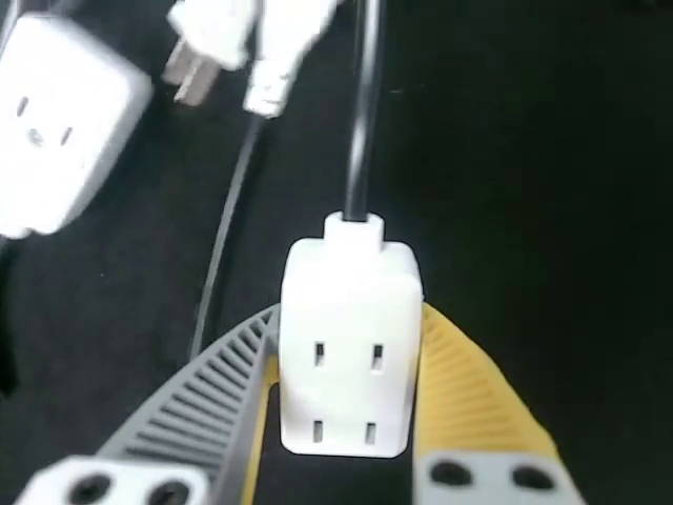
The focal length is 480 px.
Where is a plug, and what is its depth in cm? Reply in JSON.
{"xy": [351, 299], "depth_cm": 10.5}
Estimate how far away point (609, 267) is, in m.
0.171
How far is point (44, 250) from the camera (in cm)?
15.5
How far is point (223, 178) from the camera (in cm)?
15.3
